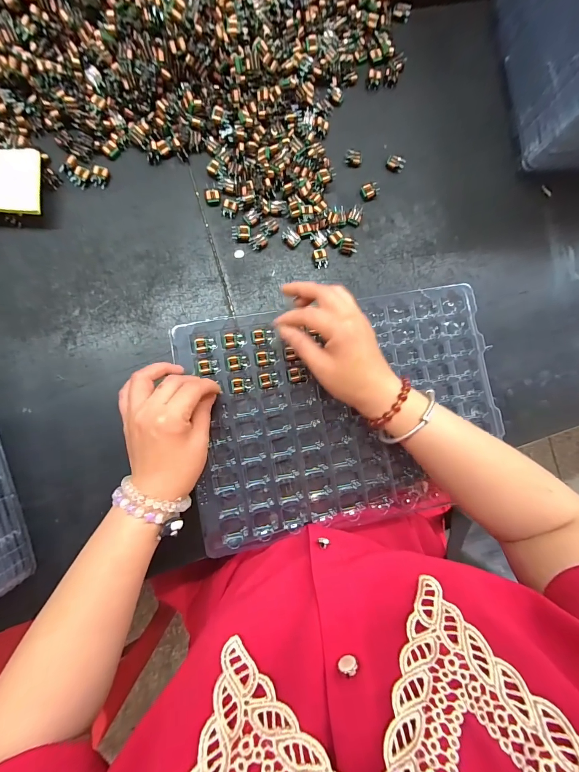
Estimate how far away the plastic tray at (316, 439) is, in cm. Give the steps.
Edge pixels: (196, 485), (504, 431)
Physical span: about 34.1 cm
Apparent span = sqrt((504 - 196)^2 + (485 - 431)^2) = 313 px
Focal length: about 310 px
Distance = focal length * physical span / apparent span = 310 * 34.1 / 313 = 33.8 cm
